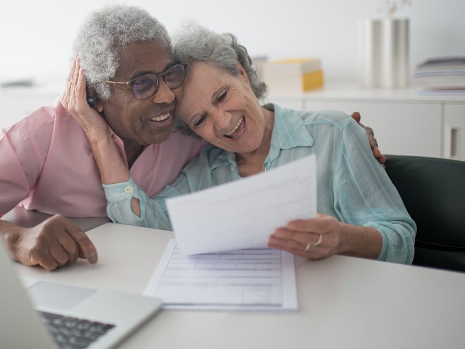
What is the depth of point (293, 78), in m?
2.842
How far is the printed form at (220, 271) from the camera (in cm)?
112.1
